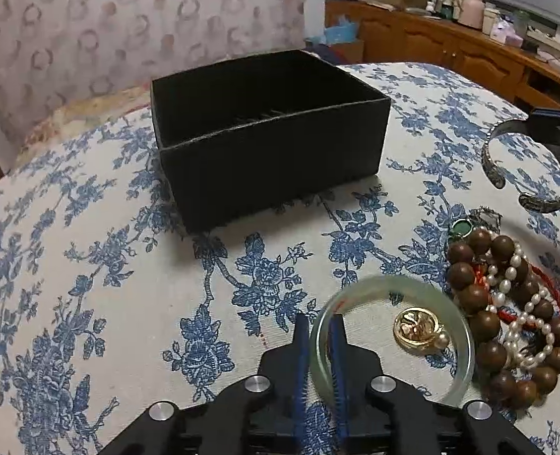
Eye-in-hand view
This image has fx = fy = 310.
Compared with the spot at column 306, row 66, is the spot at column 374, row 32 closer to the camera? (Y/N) N
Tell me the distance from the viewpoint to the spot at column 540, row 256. 14.3 cm
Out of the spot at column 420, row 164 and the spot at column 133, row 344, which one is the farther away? the spot at column 420, row 164
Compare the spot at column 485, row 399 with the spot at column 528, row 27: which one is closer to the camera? the spot at column 485, row 399
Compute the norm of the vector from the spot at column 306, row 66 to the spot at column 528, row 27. 171.2 cm
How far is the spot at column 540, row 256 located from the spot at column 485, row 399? 10.7 cm
